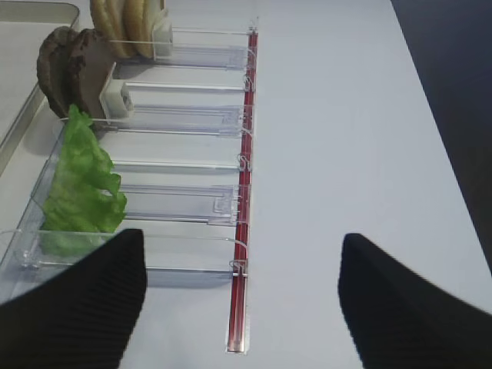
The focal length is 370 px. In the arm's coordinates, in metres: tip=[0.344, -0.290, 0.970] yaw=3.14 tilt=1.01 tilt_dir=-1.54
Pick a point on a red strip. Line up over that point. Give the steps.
Red strip: at (238, 299)
Spot straight below the gripper: (257, 356)
Gap right in the image ≈ -0.014 m
Gap up in the image ≈ 0.039 m
Image right, in the arm's axes = (cos(yaw), sin(yaw)) = (cos(3.14), sin(3.14)) = (-1.000, 0.002)
Image up, in the arm's axes = (-sin(yaw), cos(yaw)) = (-0.002, -1.000)
Move = gap right * image right + gap up * image up = -0.014 * (-1.000, 0.002) + 0.039 * (-0.002, -1.000) = (0.014, -0.039) m
New position = tip + move = (0.344, -0.290) + (0.014, -0.039) = (0.358, -0.329) m
Length of the move = sqrt(0.014^2 + (-0.039)^2) = 0.041 m
Lined up to begin with (within 0.02 m)? 0.041 >= 0.02, so no
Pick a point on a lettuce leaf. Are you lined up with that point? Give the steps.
Lettuce leaf: at (86, 201)
Spot straight below the gripper: (257, 356)
Gap right in the image ≈ -0.123 m
Gap up in the image ≈ 0.094 m
Image right, in the arm's axes = (cos(yaw), sin(yaw)) = (cos(3.14), sin(3.14)) = (-1.000, 0.002)
Image up, in the arm's axes = (-sin(yaw), cos(yaw)) = (-0.002, -1.000)
Move = gap right * image right + gap up * image up = -0.123 * (-1.000, 0.002) + 0.094 * (-0.002, -1.000) = (0.123, -0.094) m
New position = tip + move = (0.344, -0.290) + (0.123, -0.094) = (0.467, -0.384) m
Length of the move = sqrt(0.123^2 + (-0.094)^2) = 0.155 m
Lined up (within 0.02 m)? 0.155 >= 0.02, so no
